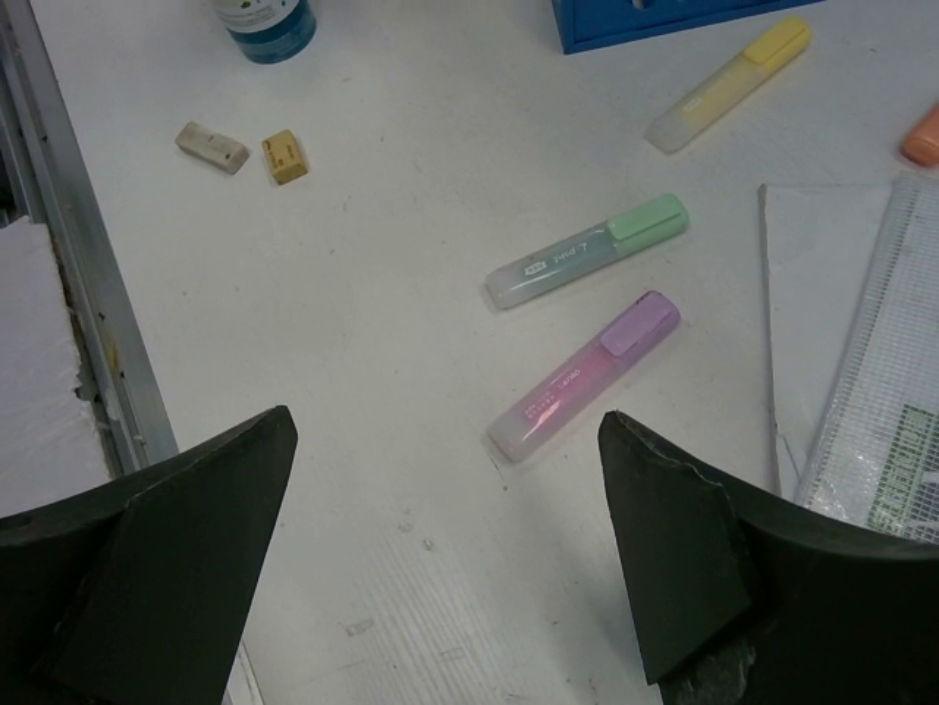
**A mislabeled point sits on the white eraser at pixel <197, 140> although it was supposed to mark the purple highlighter at pixel <543, 411>. Is the mistake an offset to the right or left?**
left

**If a printer prints this photo starting from its bottom edge, which of the purple highlighter at pixel <543, 411> or the white eraser at pixel <197, 140> gets printed first?**
the purple highlighter

**To drag the white eraser at pixel <197, 140> away from the green highlighter at pixel <660, 219>, should I pull it rightward in the picture?**
no

**In an upside-down mirrored copy of this picture, flipped only top to bottom, which half holds the green highlighter at pixel <660, 219>: right or left?**
right

